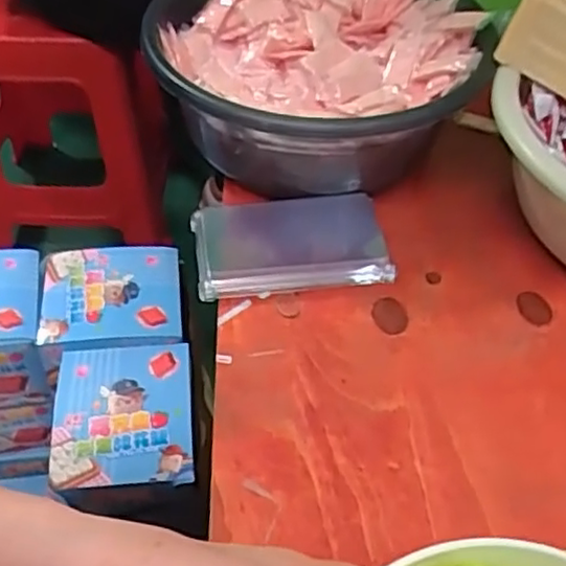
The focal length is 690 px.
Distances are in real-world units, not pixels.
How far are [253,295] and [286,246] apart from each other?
94 millimetres

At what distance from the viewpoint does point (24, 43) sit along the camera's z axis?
105.4 centimetres

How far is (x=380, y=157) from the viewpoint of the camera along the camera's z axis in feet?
1.62

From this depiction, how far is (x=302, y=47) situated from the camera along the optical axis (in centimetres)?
52.9

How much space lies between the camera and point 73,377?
0.75 m

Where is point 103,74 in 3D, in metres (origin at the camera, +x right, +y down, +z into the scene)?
(-0.297, -0.343, 1.126)

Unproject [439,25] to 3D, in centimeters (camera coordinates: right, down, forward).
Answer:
(12.4, -20.4, 55.5)

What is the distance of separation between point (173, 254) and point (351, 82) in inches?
15.64

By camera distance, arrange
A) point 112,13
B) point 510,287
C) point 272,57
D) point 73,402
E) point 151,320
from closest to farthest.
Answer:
point 510,287
point 272,57
point 73,402
point 151,320
point 112,13

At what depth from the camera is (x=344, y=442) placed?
16.14 inches

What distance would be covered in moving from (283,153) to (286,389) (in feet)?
0.55

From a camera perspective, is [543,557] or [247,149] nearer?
[543,557]

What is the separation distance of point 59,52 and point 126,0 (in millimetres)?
133

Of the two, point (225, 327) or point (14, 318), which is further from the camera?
point (14, 318)

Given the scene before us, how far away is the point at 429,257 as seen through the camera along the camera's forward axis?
50.6 centimetres

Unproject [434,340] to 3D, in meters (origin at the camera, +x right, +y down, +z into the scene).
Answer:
(0.100, 0.038, 0.463)

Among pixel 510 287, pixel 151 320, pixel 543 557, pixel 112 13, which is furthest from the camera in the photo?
pixel 112 13

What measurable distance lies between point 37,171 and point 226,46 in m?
1.22

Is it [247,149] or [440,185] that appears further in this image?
[440,185]

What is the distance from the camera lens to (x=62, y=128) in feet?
4.93

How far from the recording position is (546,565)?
25.7 centimetres

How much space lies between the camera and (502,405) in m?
0.43

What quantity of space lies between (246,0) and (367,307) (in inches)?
10.84
